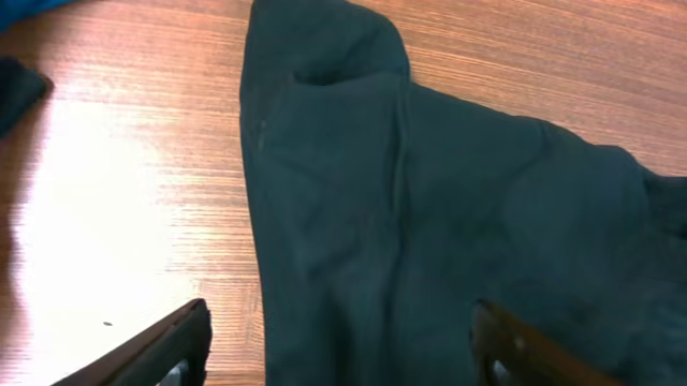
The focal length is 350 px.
Q1. What about the flat black cloth at pixel (408, 216), within 300 millimetres of the jaw tips?
A1. yes

